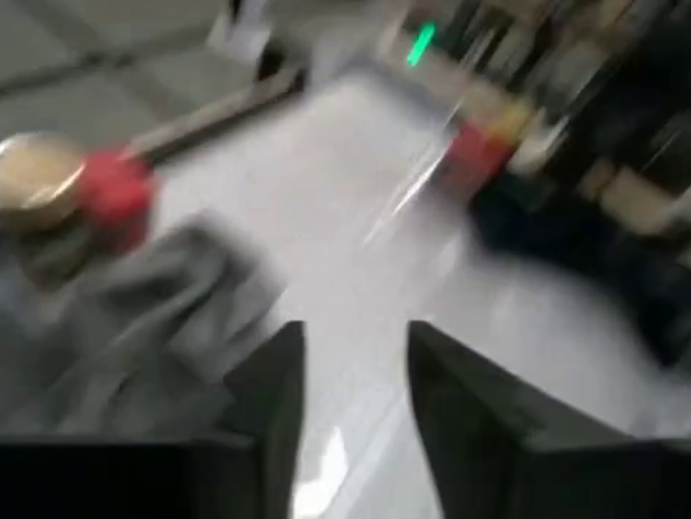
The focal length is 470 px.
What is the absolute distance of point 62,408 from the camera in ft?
0.958

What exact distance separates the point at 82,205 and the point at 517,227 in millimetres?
469

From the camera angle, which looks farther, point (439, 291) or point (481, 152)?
point (481, 152)

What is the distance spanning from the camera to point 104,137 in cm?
162.5

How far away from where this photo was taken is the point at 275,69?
0.690 m

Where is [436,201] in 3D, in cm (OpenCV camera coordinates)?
(11.5, -7.4, 60.4)

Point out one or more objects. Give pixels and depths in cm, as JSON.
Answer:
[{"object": "grey cloth", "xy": [143, 339], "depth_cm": 30.8}]

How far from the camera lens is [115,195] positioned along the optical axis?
33.9 centimetres

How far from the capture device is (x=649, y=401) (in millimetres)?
505

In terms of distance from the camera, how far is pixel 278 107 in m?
0.622

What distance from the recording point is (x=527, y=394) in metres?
0.072

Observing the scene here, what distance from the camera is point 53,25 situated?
1.941m

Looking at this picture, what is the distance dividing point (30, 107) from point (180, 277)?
1.714 metres

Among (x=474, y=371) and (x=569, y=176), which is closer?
(x=474, y=371)

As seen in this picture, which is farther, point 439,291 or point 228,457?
point 439,291

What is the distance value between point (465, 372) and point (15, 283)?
15.54 inches

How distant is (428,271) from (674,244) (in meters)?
0.393

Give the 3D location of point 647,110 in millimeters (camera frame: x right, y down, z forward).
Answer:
(305, -151, 490)
